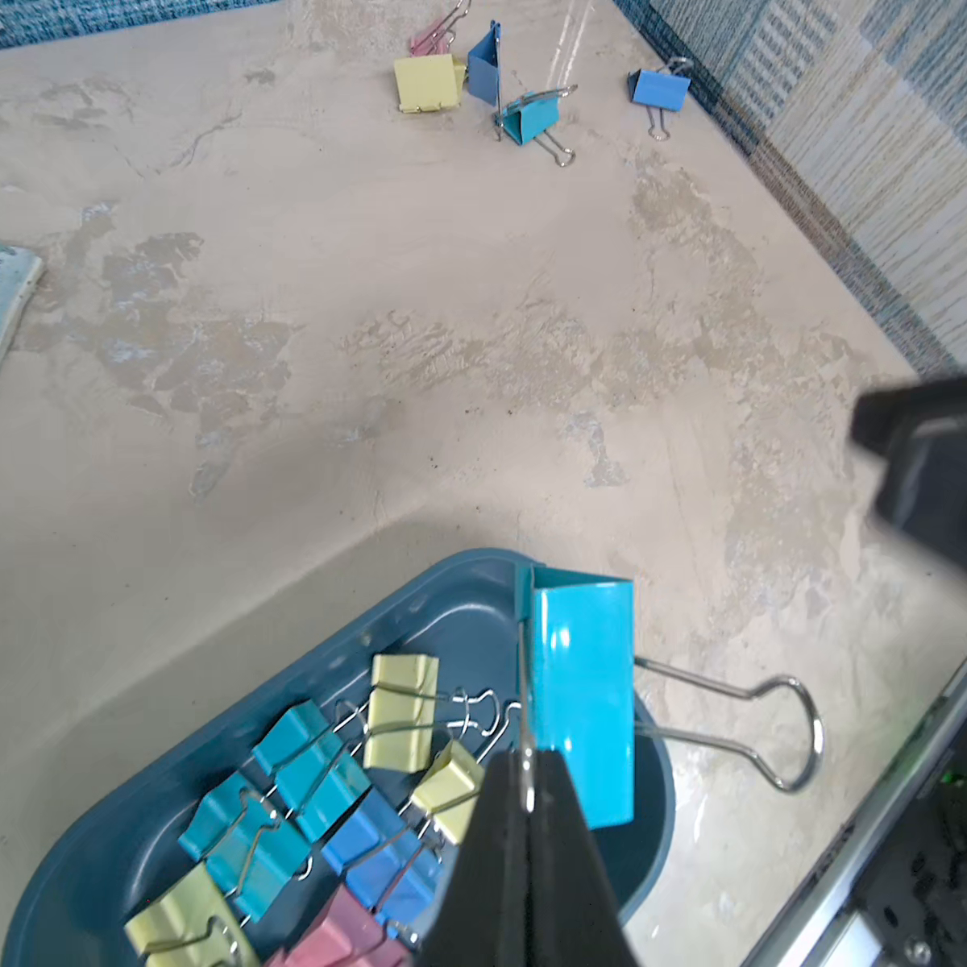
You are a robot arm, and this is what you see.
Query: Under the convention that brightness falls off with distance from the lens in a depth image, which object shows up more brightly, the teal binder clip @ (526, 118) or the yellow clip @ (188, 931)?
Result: the yellow clip
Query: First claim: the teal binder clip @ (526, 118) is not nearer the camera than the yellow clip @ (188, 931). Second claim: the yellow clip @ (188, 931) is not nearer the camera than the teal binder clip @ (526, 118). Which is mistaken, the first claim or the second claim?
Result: the second claim
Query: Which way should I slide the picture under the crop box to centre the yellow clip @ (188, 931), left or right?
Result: right
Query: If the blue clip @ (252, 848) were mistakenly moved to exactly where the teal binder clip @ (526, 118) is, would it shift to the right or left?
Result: right
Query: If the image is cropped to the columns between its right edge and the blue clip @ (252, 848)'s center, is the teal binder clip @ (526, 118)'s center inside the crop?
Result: yes
